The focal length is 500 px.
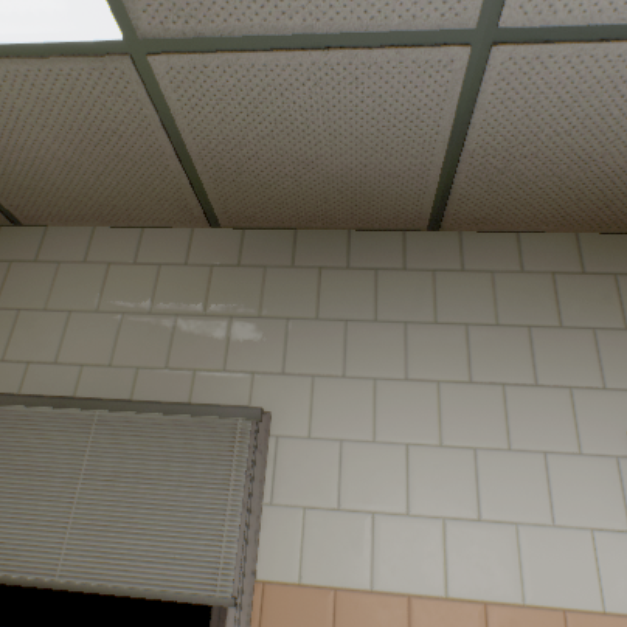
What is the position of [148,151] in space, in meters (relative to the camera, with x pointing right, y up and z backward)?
(-0.63, 0.62, -1.86)

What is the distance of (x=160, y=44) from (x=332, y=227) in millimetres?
1066

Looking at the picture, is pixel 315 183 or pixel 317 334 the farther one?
pixel 317 334

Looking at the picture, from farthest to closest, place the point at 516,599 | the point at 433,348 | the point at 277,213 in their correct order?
the point at 277,213
the point at 433,348
the point at 516,599

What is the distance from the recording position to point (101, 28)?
138cm

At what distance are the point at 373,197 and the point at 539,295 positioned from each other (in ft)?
2.67

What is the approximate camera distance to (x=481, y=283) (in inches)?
84.6

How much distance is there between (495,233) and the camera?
2.24m

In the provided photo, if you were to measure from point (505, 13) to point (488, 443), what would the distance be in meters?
1.42

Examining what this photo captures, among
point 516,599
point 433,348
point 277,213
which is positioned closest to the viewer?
point 516,599

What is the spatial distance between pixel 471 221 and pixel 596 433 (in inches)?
37.9

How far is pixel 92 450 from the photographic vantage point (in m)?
1.91

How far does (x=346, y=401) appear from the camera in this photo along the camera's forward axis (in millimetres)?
1994

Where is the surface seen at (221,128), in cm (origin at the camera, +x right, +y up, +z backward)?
(-33, 65, -172)

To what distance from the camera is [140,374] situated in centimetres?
210

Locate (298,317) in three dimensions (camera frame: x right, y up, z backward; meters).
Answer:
(-0.06, -0.01, -2.15)

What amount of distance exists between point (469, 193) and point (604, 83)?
60 centimetres

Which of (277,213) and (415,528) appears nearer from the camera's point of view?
(415,528)

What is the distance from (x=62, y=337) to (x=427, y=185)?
5.57 ft

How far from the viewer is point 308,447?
1.93 m

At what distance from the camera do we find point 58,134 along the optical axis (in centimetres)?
180

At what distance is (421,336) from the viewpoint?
208 centimetres

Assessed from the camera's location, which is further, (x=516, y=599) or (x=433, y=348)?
(x=433, y=348)
